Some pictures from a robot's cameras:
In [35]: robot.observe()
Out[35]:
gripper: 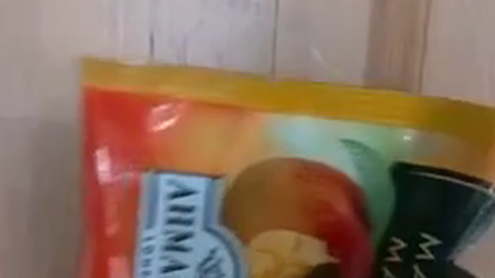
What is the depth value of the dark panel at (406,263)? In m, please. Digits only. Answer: 0.090
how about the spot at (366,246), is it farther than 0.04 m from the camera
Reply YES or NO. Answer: YES
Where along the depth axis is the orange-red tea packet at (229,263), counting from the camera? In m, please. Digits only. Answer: 0.096
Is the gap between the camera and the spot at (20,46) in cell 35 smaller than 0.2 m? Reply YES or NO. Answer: YES
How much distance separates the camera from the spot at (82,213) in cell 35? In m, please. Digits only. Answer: 0.108
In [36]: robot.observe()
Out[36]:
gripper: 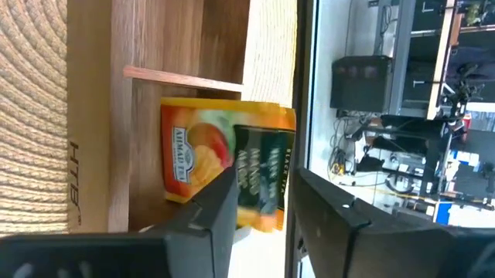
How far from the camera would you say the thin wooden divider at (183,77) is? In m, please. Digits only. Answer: 0.109
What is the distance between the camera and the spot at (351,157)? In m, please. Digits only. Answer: 2.861
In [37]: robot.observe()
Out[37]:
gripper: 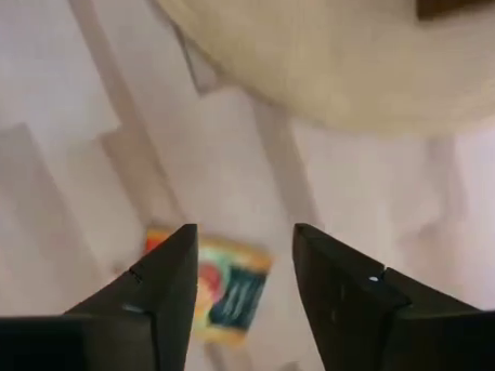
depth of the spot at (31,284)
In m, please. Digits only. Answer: 0.185
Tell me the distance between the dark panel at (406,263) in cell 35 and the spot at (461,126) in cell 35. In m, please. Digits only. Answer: 0.022
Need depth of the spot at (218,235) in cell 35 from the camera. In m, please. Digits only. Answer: 0.096
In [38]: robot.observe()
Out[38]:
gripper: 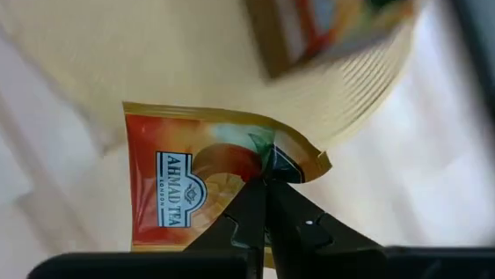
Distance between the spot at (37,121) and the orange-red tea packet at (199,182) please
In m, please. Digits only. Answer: 0.137
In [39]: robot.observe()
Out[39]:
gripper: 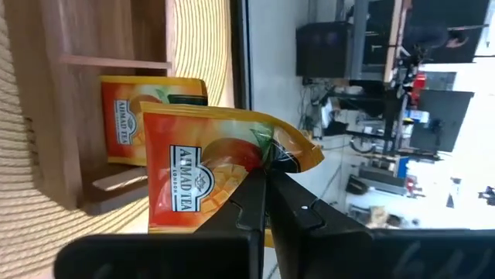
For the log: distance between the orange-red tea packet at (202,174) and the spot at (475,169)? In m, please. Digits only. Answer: 4.822
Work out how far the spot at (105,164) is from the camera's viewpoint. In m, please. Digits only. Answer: 0.189
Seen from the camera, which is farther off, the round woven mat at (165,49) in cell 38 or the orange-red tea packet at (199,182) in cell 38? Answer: round woven mat
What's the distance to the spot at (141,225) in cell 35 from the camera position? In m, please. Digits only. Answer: 0.098
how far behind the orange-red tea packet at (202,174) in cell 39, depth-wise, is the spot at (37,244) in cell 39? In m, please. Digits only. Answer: 0.061
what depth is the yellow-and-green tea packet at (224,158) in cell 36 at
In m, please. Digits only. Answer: 0.128
